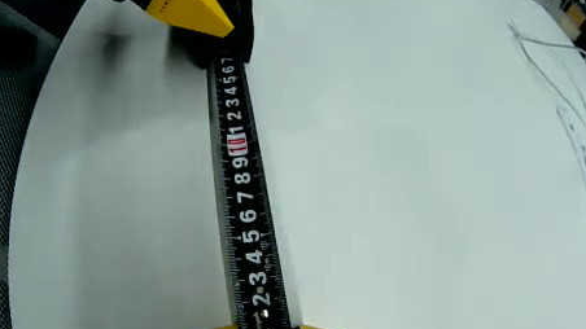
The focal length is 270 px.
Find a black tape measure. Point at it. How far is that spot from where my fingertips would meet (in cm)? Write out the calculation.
Where the fingertips would meet: pixel (278, 313), depth ≈ 12.5 cm
Black tape measure: pixel (246, 226), depth ≈ 12.0 cm
Ahead = object depth - fingertip depth = 12.0 - 12.5 = -0.5 cm
Right of the fingertips ≈ -1.4 cm
Down from the fingertips ≈ -4.5 cm
Total distance = sqrt(ahead^2 + right^2 + down^2) = sqrt((-0.5)^2 + (-1.4)^2 + (-4.5)^2) = 4.7 cm
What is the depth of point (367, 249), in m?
0.133
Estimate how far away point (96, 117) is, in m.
0.161
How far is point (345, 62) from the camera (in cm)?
17.0
